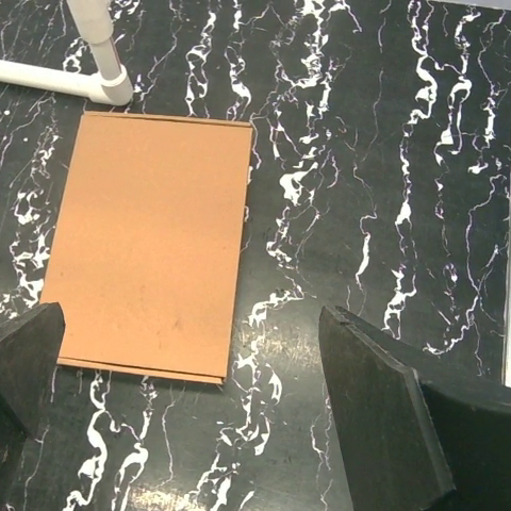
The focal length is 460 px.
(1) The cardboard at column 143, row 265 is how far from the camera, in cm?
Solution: The distance from the camera to the cardboard at column 143, row 265 is 43.8 cm.
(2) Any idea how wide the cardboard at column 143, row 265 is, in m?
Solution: For the cardboard at column 143, row 265, the width is 0.181 m.
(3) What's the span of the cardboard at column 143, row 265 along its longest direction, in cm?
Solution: Measured end to end, the cardboard at column 143, row 265 is approximately 26.0 cm.
